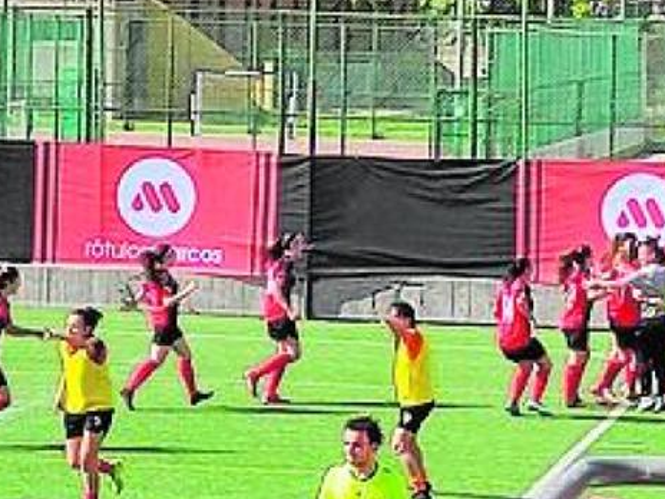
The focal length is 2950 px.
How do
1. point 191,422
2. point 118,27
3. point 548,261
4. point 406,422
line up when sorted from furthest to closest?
point 118,27
point 548,261
point 191,422
point 406,422

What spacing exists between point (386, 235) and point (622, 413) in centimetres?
804

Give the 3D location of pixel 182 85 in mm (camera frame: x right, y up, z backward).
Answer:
(-2632, 2885, -51786)

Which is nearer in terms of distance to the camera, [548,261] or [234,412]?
[234,412]

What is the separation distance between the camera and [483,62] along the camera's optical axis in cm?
4716

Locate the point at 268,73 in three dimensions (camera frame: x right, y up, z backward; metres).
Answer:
(-1.10, 3.04, -51.05)

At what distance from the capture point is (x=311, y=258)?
118 feet

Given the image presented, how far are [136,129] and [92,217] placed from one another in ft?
34.2

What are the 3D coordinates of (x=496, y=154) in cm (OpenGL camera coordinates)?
(236, 137, -4252)

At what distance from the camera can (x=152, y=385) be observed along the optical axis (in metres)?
29.6

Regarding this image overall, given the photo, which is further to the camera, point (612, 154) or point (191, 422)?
point (612, 154)

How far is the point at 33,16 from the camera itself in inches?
1728

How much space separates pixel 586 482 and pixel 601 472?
0.52 feet

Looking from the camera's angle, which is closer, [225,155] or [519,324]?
[519,324]

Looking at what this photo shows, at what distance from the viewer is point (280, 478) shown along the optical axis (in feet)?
75.6

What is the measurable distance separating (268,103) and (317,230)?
13.4 metres

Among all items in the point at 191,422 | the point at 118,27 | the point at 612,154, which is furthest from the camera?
the point at 118,27

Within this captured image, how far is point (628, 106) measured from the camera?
1918 inches

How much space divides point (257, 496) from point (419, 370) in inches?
61.9

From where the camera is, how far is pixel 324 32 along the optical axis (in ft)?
175

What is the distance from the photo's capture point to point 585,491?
524cm

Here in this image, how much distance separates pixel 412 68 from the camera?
4994cm

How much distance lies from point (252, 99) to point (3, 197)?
23.2 ft
